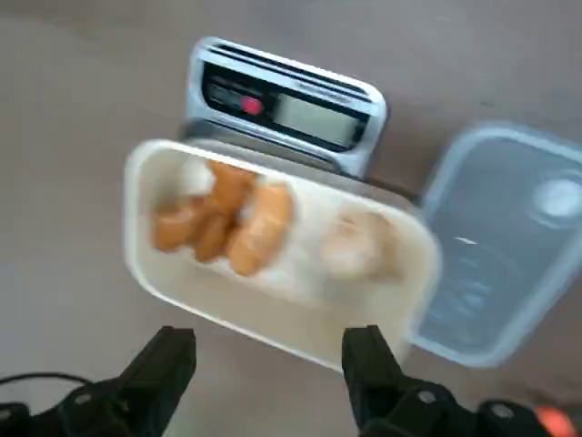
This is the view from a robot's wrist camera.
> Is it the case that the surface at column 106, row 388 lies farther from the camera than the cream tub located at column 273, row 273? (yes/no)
no
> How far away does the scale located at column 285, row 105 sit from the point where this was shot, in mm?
Estimated at 258 millimeters.
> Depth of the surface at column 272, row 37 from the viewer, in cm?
About 25.9 centimeters from the camera.
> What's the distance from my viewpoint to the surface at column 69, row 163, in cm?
Looks like 36.4 centimeters.
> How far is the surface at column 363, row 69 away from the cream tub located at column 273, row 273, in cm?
The distance is about 16.5 centimeters.
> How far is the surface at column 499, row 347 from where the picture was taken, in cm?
Approximately 28.9 centimeters.
